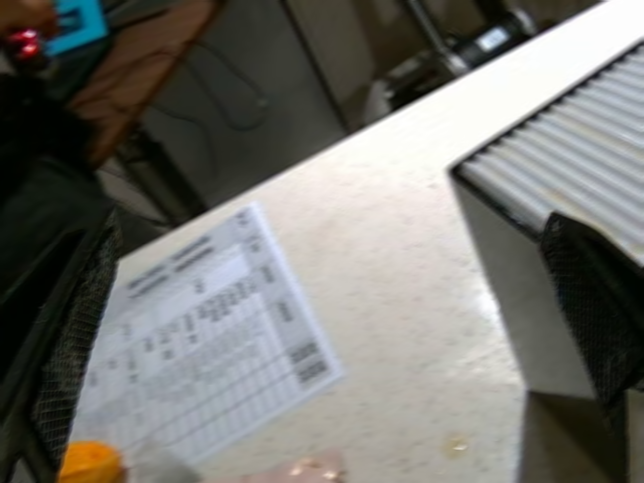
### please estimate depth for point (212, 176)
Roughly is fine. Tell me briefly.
Roughly 1.83 m.

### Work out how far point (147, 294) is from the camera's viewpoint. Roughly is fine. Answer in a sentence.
Its depth is about 0.47 m.

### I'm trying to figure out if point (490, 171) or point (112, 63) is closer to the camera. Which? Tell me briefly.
Going with point (490, 171).

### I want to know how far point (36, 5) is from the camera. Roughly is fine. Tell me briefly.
Maybe 0.71 m.

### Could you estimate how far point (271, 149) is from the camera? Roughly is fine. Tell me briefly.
1.83 m.

